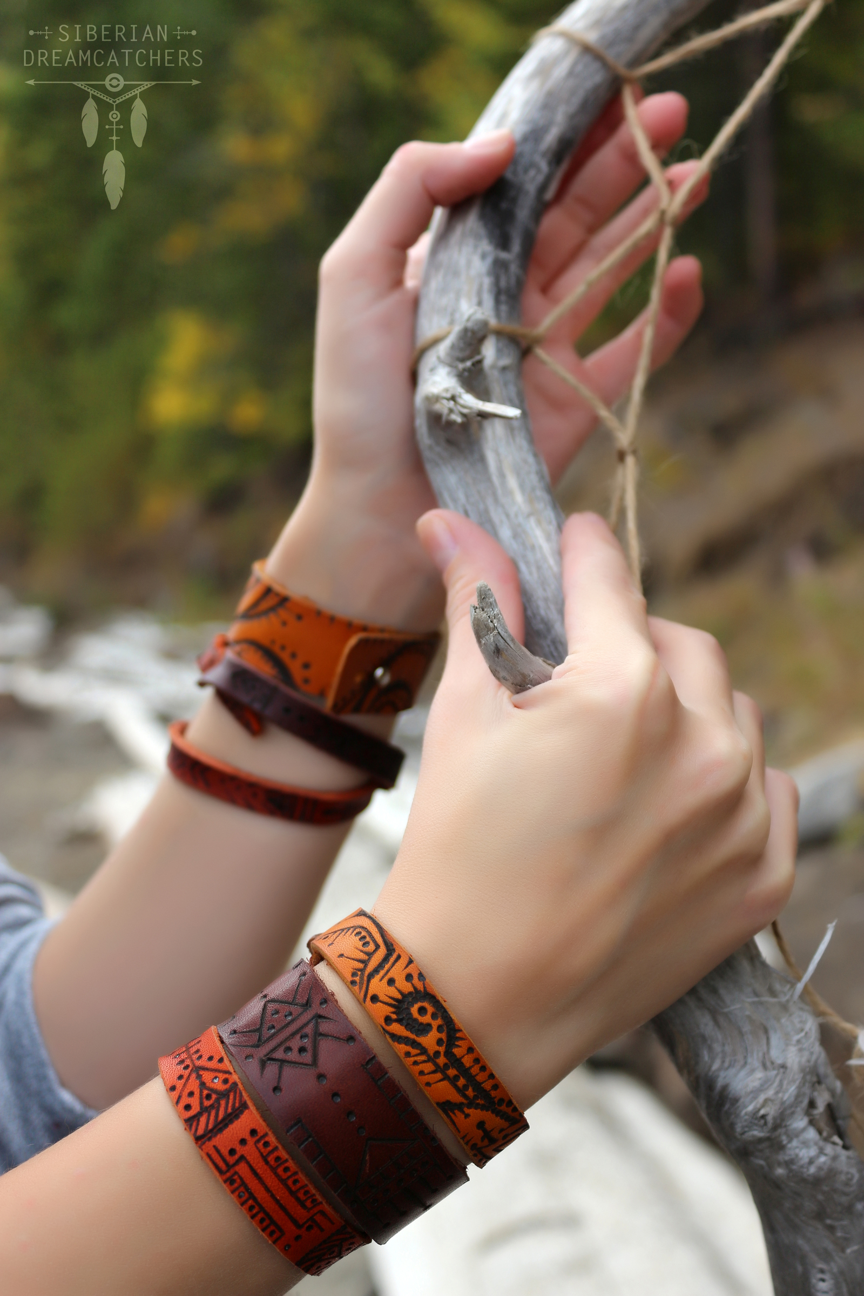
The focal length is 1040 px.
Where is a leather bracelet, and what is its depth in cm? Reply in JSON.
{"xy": [337, 1106], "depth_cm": 22.7}
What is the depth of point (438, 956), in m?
0.226
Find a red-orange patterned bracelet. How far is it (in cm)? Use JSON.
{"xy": [423, 1033], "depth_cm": 22.5}
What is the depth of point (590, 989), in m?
0.229
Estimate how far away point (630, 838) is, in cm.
22.6
